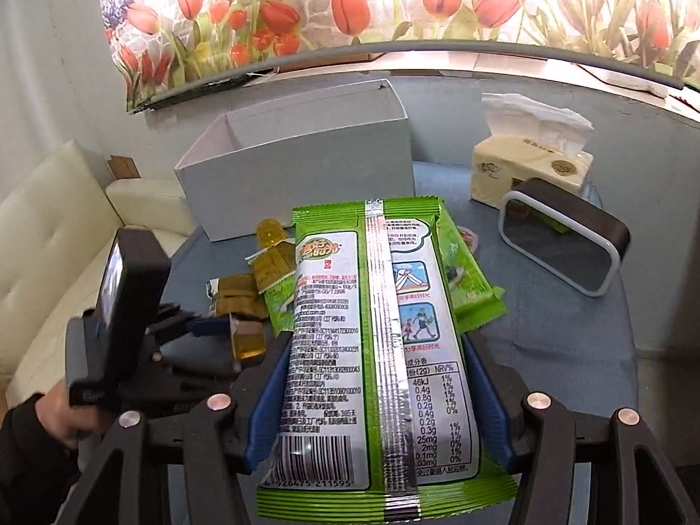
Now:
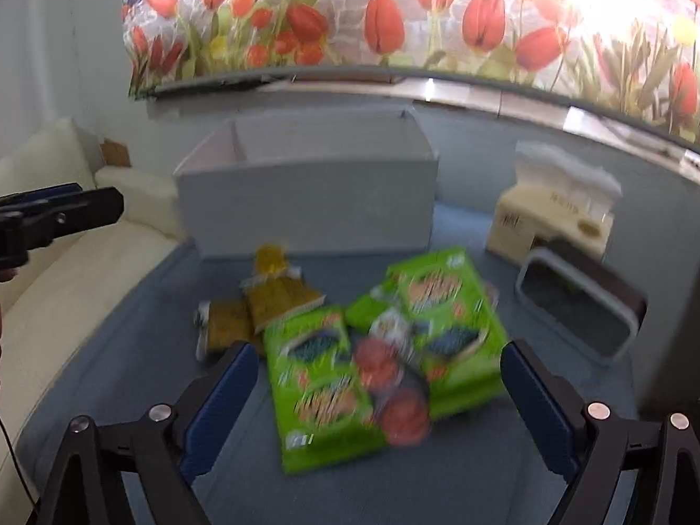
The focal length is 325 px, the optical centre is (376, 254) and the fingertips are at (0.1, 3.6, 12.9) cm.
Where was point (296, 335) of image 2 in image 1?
[291, 292]
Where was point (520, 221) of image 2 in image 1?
[496, 167]
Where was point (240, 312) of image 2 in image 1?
[246, 281]
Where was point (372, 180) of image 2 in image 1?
[349, 147]
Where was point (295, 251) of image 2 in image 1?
[290, 222]
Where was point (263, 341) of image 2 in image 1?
[265, 302]
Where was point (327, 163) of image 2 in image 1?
[307, 138]
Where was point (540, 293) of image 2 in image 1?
[526, 235]
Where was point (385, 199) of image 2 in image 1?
[364, 162]
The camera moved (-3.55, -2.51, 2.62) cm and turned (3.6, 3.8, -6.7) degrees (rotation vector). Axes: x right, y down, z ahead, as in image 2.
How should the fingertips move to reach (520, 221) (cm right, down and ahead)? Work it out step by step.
Match in image 1: (496, 167)
Lens distortion: small
Without the rotation = (496, 167) rotated by (-3.6, -3.8, 6.7) degrees = (478, 203)
Parallax in x = 478 - 520 = -42 px
Pixels from centre = 478 - 376 = 102 px
Depth = (focal length × move right - pixels from centre × move ahead) / parallax = (325 × (-3.55) - 102 × 2.62) / (-42) = (-1153.75 - 267.24) / (-42) = -1420.99 / (-42) = 33.8 cm
Right of the camera ≈ 16.2 cm
Down from the camera ≈ -3.7 cm
Offset = (right, down, depth) - fingertips = (16.2, -3.7, 33.8) - (0.1, 3.6, 12.9) = (16.1, -7.3, 20.9) cm
Would the fingertips close on that exact spot? no
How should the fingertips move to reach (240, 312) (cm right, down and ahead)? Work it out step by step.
Match in image 1: (246, 281)
Lens distortion: too large to triangulate
Depth by eye ≈ 29.2 cm
Right of the camera ≈ -13.2 cm
Down from the camera ≈ 5.6 cm
Offset = (right, down, depth) - fingertips = (-13.2, 5.6, 29.2) - (0.1, 3.6, 12.9) = (-13.3, 2.0, 16.3) cm
Would the fingertips close on that exact spot? no
